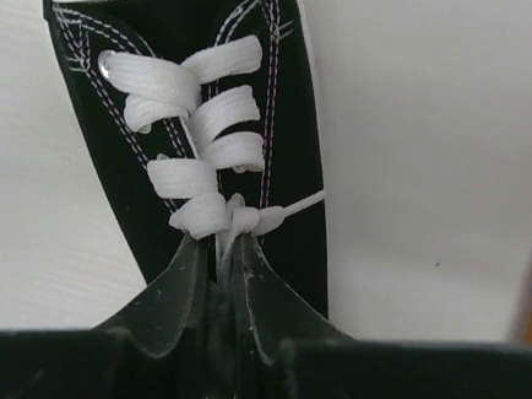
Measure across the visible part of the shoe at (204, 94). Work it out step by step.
Physical size: about 7.7 cm
Opposite edges: (74, 108), (312, 84)
Size in pixels = sqrt((312 - 74)^2 + (108 - 84)^2) = 239 px
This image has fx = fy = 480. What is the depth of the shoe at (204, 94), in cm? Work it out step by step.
Depth = focal length * physical size / size in pixels = 480 * 7.7 / 239 = 15.5 cm
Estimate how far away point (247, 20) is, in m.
0.146
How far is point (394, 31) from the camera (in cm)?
19.1
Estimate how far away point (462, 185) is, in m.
0.209
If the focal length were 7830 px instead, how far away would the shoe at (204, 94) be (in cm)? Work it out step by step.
Depth = focal length * physical size / size in pixels = 7830 * 7.7 / 239 = 252.3 cm
